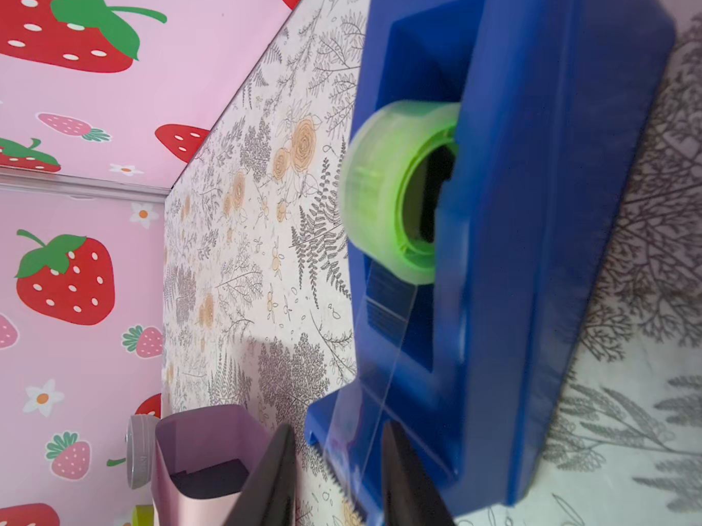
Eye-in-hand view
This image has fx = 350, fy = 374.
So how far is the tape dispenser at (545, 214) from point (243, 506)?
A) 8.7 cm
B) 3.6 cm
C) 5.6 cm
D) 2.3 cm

A

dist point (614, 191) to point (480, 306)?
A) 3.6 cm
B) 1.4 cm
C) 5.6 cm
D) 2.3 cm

C

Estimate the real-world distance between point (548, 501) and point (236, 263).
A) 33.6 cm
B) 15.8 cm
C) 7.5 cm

A

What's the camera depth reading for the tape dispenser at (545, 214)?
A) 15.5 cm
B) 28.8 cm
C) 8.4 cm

C

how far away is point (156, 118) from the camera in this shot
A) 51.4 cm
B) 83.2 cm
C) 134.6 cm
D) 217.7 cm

A

